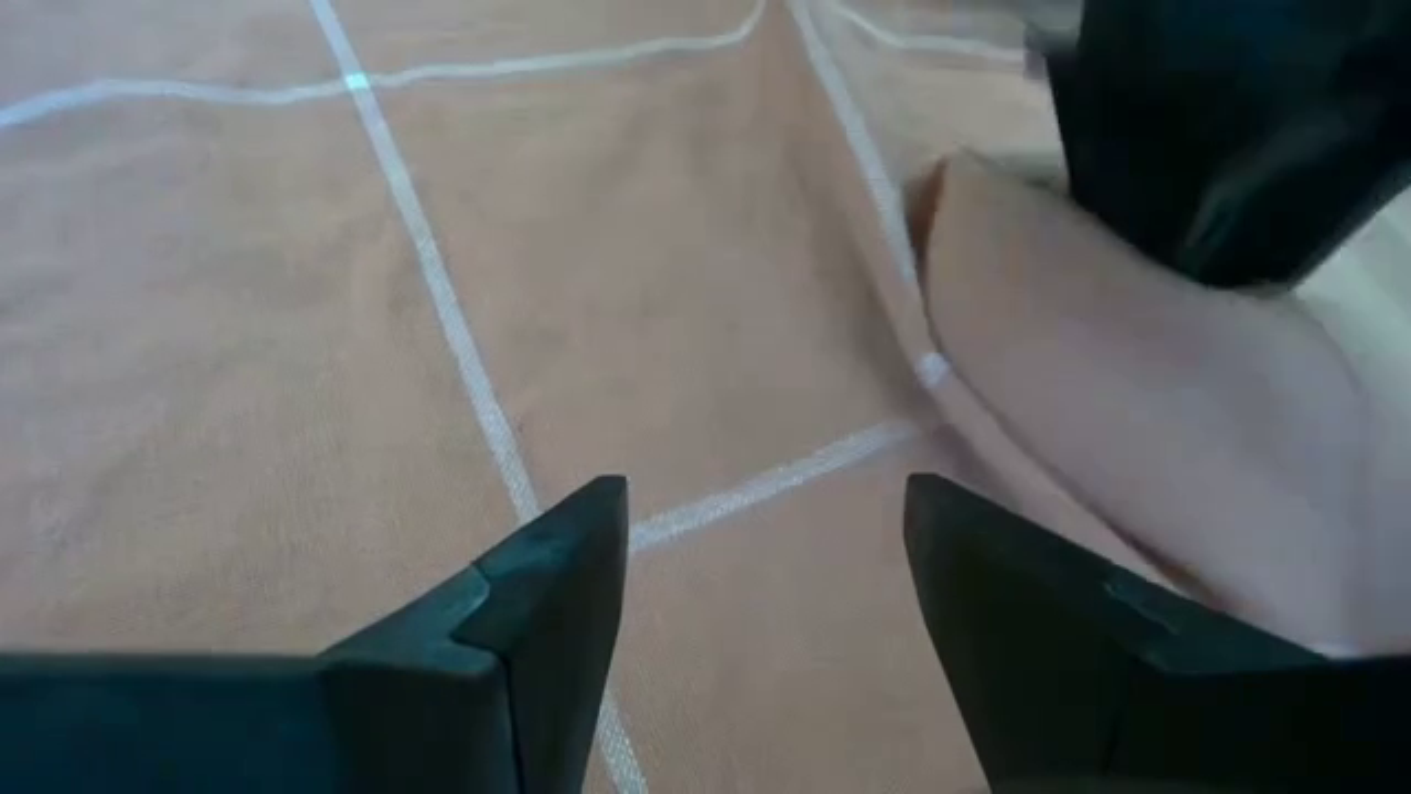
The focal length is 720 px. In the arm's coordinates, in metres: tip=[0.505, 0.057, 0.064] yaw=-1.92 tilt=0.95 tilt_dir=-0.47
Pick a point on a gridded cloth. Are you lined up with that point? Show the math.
Gridded cloth: pixel (453, 254)
Spot straight below the gripper: (705, 635)
Gap right in the image ≈ -0.075 m
Gap up in the image ≈ 0.100 m
Image right, in the arm's axes = (cos(yaw), sin(yaw)) = (cos(-1.92), sin(-1.92)) = (-0.342, -0.940)
Image up, in the arm's axes = (-sin(yaw), cos(yaw)) = (0.940, -0.342)
Move = gap right × image right + gap up × image up = -0.075 × (-0.342, -0.940) + 0.100 × (0.940, -0.342) = (0.120, 0.036) m
Target = tip + move = (0.505, 0.057) + (0.120, 0.036) = (0.625, 0.093) m
Length of the move = √(0.120² + 0.036²) = 0.125 m
Lined up (within 0.02 m)? 0.125 ≥ 0.02, so no
